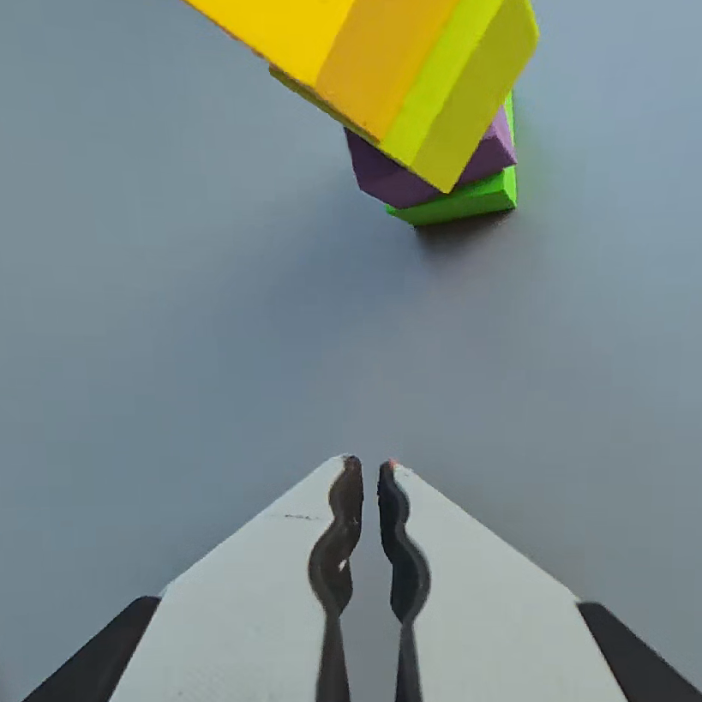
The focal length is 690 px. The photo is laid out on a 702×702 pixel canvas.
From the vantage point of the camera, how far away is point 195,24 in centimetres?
20.1

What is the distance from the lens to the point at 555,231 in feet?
0.56

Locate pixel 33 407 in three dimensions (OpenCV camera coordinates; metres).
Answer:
(-0.101, 0.022, 0.227)

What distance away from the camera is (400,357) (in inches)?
7.28

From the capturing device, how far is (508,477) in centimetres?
17.6

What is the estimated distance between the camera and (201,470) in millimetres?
207

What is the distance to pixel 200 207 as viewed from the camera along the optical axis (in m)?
0.20

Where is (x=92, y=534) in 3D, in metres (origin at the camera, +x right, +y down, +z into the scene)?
(-0.085, 0.063, 0.223)

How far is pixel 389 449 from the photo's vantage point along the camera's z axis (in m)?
0.19

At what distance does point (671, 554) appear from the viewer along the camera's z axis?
0.16 m

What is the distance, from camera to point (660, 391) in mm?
163
